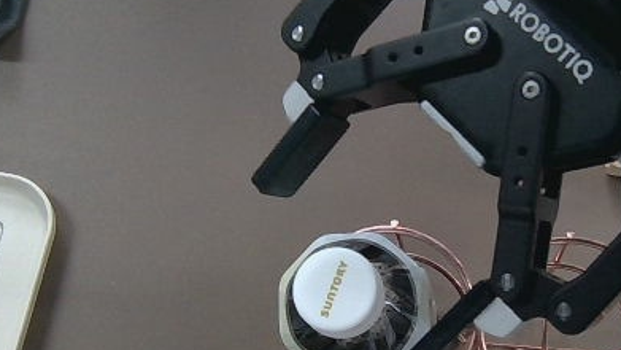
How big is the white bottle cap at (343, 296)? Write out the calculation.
Actual size: about 3.3 cm
Edges: (306, 259), (372, 326)
Size in pixels = sqrt((372 - 306)^2 + (326 - 259)^2) = 94 px
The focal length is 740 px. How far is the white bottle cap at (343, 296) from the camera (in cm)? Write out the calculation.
Distance = focal length * actual size / size in pixels = 740 * 3.3 / 94 = 26.0 cm
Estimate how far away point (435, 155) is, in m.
0.495
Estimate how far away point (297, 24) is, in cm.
23.1
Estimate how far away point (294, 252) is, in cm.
47.6
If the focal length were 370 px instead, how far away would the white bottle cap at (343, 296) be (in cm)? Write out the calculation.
Distance = focal length * actual size / size in pixels = 370 * 3.3 / 94 = 13.0 cm
